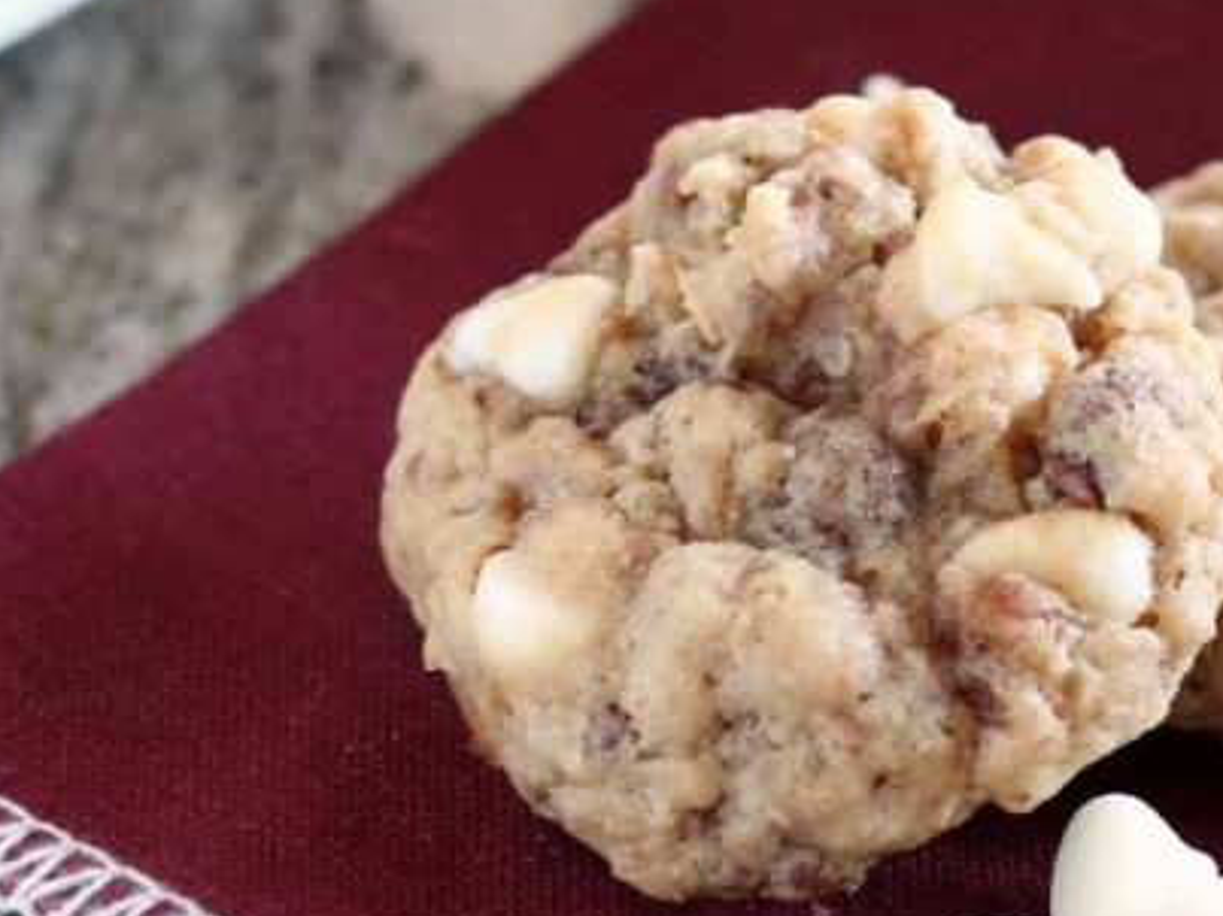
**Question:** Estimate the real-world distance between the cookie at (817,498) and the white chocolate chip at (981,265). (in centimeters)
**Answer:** 1.9 cm

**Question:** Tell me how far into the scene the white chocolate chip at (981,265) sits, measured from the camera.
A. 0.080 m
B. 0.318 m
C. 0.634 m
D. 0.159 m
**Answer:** B. 0.318 m

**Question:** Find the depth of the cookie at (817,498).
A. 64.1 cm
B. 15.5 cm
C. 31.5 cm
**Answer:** C. 31.5 cm

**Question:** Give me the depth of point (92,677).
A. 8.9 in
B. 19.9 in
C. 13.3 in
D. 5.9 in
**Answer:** C. 13.3 in

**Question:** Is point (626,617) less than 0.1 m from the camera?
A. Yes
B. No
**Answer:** B. No

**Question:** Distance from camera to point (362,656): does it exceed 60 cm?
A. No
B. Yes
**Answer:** A. No

